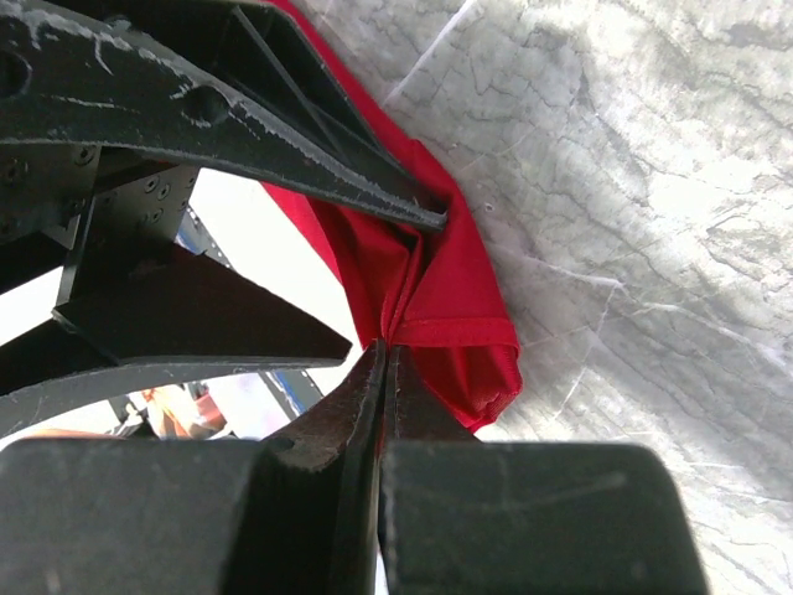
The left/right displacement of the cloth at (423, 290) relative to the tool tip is 10 millimeters right.
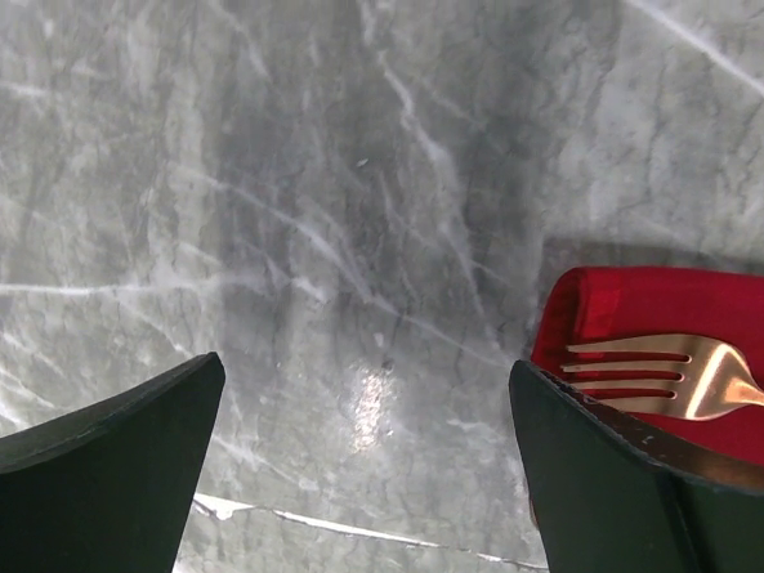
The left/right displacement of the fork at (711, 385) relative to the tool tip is 101 millimeters right.
